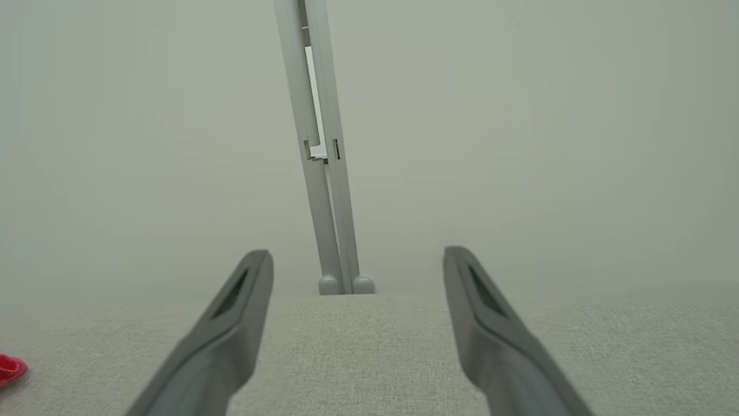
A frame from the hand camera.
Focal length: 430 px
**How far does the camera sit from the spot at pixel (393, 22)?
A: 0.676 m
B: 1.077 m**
A: 0.676 m

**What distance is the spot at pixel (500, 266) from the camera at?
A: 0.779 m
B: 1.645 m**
A: 0.779 m

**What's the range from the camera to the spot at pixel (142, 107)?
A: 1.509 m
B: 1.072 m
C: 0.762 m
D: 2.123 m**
C: 0.762 m

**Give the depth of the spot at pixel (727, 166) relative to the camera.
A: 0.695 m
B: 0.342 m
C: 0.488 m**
A: 0.695 m

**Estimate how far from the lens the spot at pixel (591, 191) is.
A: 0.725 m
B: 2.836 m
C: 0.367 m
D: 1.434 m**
A: 0.725 m

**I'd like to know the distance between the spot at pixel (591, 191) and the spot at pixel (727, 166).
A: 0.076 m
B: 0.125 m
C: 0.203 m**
C: 0.203 m

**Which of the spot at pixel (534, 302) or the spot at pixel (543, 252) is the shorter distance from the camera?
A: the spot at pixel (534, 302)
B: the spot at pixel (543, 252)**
A: the spot at pixel (534, 302)

